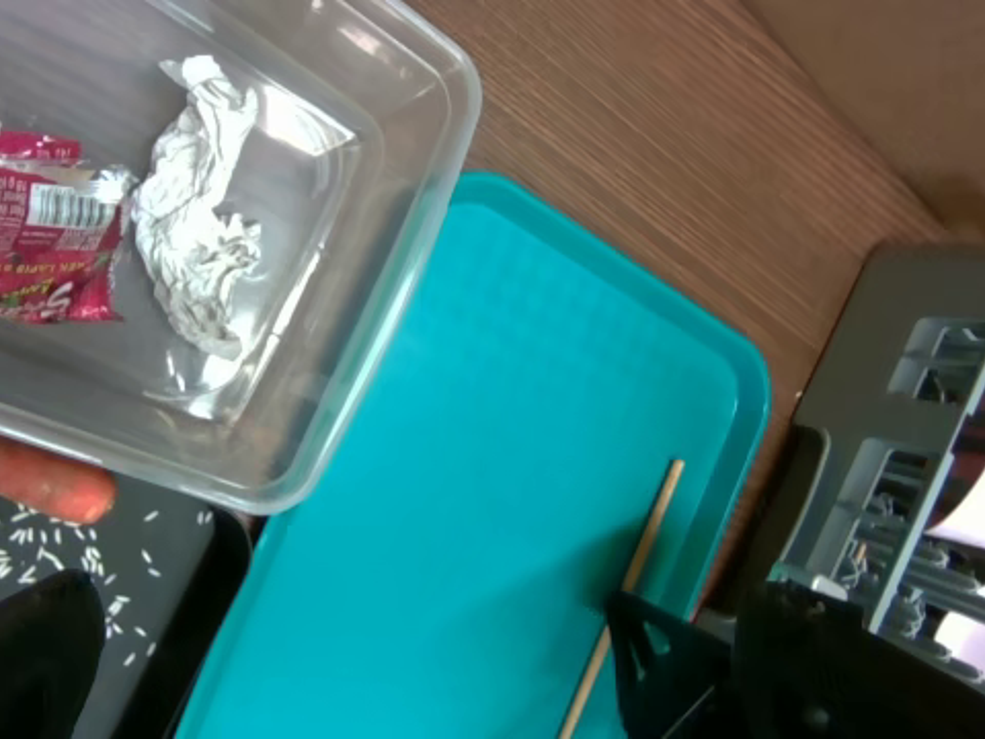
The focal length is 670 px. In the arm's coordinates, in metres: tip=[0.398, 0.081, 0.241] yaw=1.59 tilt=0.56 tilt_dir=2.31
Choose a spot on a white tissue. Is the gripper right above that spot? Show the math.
White tissue: pixel (198, 245)
Going straight down, the gripper lands at: (196, 394)
Gap right in the picture ~ -0.002 m
Gap up in the picture ~ 0.068 m
Picture right, in the arm's axes = (cos(yaw), sin(yaw)) = (cos(1.59), sin(1.59)) = (-0.019, 1.000)
Picture up, in the arm's axes = (-sin(yaw), cos(yaw)) = (-1.000, -0.019)
Move = gap right * picture right + gap up * picture up = -0.002 * (-0.019, 1.000) + 0.068 * (-1.000, -0.019) = (-0.068, -0.003) m
Target = tip + move = (0.398, 0.081) + (-0.068, -0.003) = (0.330, 0.078) m
Distance to move = sqrt((-0.068)**2 + (-0.003)**2) = 0.068 m
Lined up (within 0.02 m)? 0.068 >= 0.02, so no
